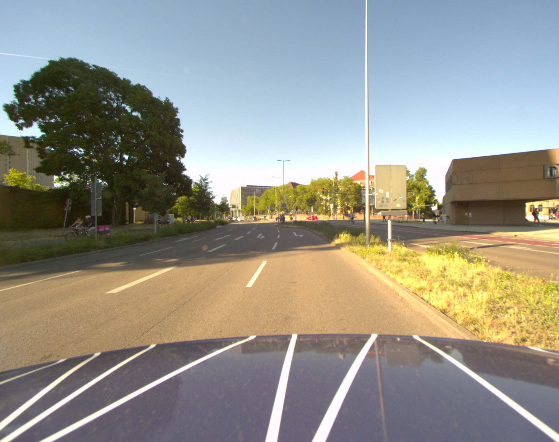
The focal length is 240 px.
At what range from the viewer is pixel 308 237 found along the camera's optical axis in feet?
56.7

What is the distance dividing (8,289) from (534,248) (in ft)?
62.3

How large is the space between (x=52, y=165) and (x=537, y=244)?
4002 centimetres

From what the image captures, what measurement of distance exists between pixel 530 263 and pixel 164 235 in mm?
22614

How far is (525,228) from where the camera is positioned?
21.2 metres

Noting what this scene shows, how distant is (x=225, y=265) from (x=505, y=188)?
29385mm

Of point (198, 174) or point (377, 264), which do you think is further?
point (198, 174)

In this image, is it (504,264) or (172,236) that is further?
(172,236)

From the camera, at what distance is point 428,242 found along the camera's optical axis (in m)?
13.4

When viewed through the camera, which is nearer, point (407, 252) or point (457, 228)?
point (407, 252)

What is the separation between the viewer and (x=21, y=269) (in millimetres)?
9414

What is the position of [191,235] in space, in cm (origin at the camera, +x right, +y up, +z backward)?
(-870, -143, -2415)

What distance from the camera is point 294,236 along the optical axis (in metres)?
18.5

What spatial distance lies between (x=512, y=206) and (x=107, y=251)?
38.2m

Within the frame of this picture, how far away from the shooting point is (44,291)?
649 cm

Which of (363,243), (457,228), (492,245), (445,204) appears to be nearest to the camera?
(363,243)

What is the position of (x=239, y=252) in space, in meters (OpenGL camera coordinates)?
(-1.93, -1.51, -11.76)

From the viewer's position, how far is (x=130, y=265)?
9.65 metres

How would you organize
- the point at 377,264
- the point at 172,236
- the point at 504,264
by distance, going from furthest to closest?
the point at 172,236 > the point at 504,264 > the point at 377,264

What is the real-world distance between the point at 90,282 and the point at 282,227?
2422cm

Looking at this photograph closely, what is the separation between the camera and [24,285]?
23.7 ft

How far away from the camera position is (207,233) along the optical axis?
26.7m

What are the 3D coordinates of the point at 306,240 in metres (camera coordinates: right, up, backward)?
(1.82, -1.29, -15.40)
